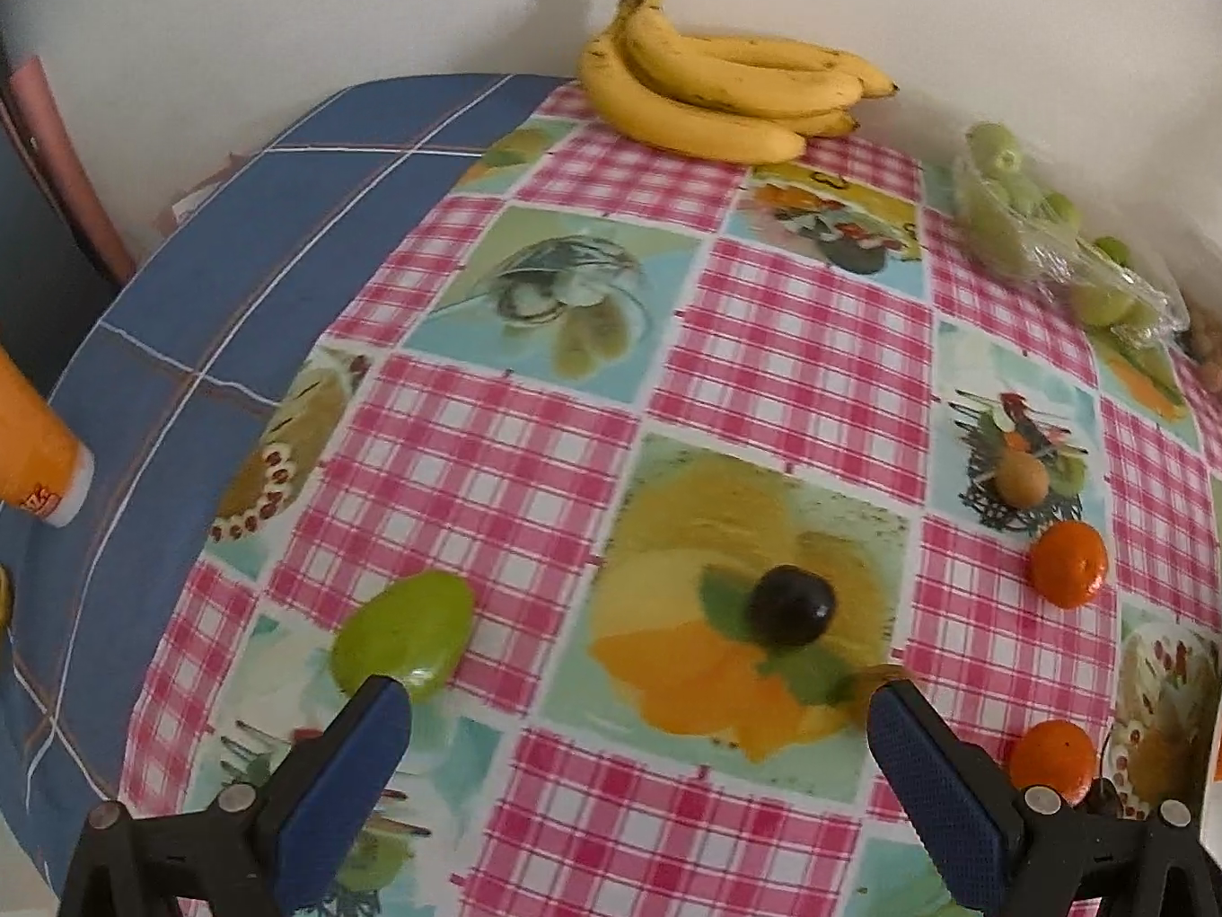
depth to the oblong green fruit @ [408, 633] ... 15.5 cm
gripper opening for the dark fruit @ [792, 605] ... 2.8 cm
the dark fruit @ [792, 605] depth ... 17.0 cm
